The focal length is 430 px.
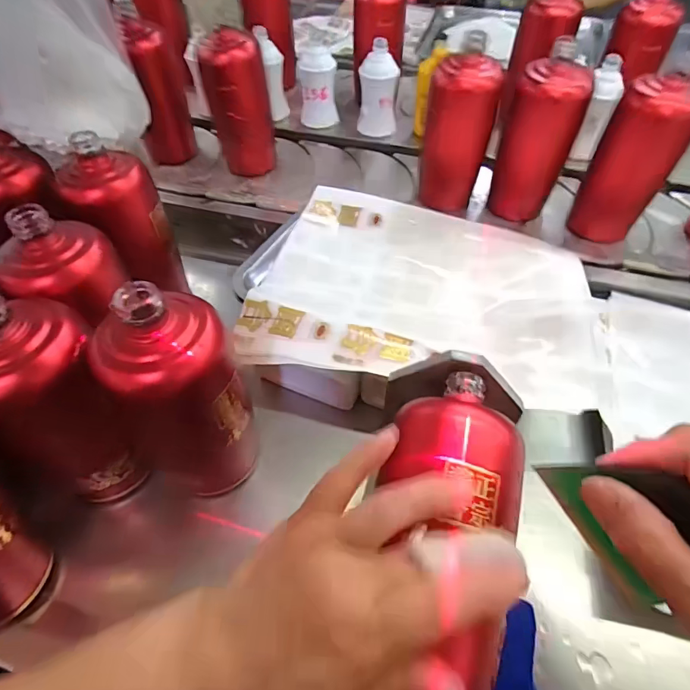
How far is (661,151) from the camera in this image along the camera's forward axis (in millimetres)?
458

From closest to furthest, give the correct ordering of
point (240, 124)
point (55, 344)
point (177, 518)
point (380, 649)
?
1. point (380, 649)
2. point (55, 344)
3. point (177, 518)
4. point (240, 124)

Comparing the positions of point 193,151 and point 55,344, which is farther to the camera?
point 193,151

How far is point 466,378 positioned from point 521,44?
63.9 cm

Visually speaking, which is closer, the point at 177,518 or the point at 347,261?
the point at 177,518

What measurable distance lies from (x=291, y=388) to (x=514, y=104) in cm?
39.4

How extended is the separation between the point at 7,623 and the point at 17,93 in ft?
1.42

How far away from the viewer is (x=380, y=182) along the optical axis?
0.66 m

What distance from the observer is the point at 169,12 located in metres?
0.74

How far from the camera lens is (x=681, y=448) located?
0.593ft

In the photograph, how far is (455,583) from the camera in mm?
182

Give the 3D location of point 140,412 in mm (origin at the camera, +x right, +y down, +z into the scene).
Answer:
(-137, 45, 291)

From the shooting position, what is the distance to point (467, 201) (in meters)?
0.58

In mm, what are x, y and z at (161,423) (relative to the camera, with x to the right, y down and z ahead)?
(-128, 54, 302)

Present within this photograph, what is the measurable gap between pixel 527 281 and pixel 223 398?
1.064 ft

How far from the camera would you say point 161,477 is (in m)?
0.39

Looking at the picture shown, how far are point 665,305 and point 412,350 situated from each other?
304 mm

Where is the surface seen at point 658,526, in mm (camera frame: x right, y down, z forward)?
(130, 75, 179)

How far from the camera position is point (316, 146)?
688 millimetres

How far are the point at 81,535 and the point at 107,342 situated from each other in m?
0.19

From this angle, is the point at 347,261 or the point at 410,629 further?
the point at 347,261

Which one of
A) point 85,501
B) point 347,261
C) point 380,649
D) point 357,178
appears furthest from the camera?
point 357,178

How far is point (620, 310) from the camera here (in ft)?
1.54
